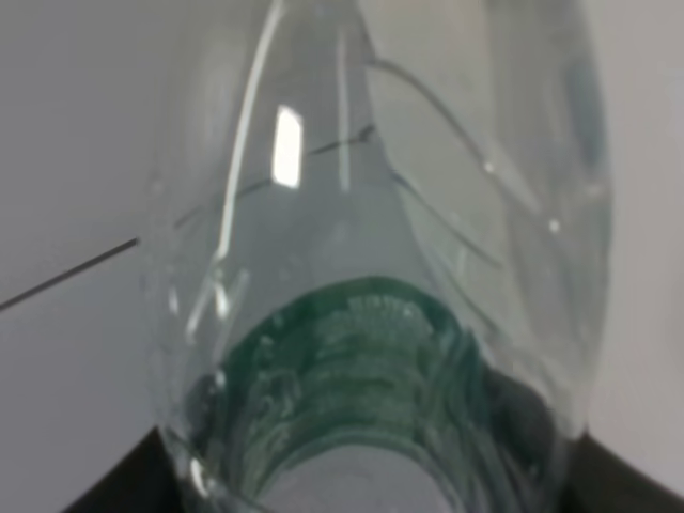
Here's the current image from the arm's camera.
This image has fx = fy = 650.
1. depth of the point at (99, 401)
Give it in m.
0.292m.
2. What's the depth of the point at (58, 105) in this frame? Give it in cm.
26.7cm.
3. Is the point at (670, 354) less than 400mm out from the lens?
Yes.
